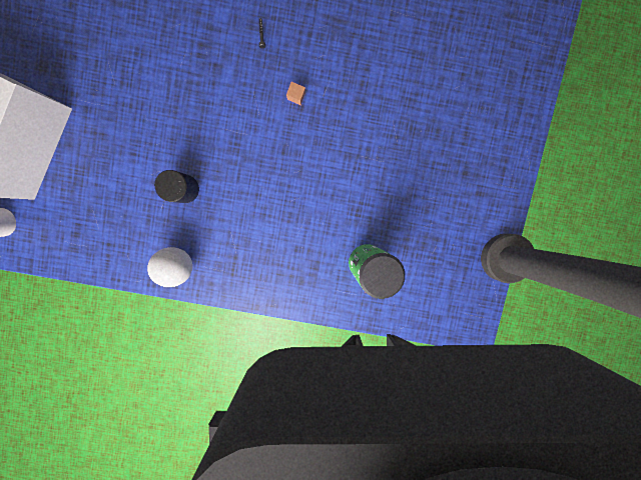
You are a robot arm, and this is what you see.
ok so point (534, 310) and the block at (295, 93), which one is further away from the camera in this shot Point (534, 310).
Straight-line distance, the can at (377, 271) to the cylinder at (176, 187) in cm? 33.7 centimetres.
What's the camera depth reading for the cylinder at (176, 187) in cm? 43.3 centimetres.
